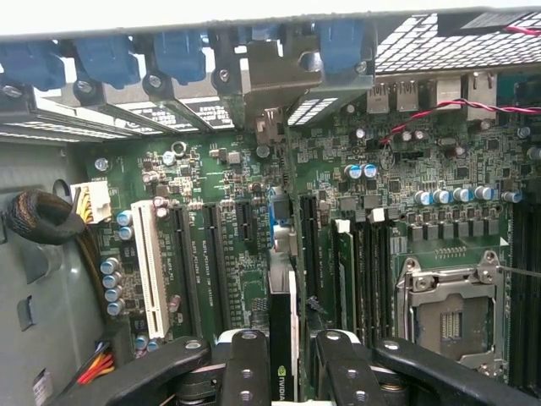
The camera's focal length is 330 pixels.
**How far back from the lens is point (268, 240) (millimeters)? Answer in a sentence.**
Looking through the camera, point (268, 240) is about 216 mm away.

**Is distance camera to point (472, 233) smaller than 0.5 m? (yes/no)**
Yes

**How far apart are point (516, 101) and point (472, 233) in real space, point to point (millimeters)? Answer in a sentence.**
The segment joining point (516, 101) and point (472, 233) has a length of 89 mm.

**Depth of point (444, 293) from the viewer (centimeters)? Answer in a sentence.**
The depth of point (444, 293) is 22.1 cm.

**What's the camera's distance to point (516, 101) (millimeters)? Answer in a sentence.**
Seen from the camera, point (516, 101) lies at a depth of 209 mm.

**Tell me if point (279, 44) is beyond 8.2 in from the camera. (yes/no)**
No

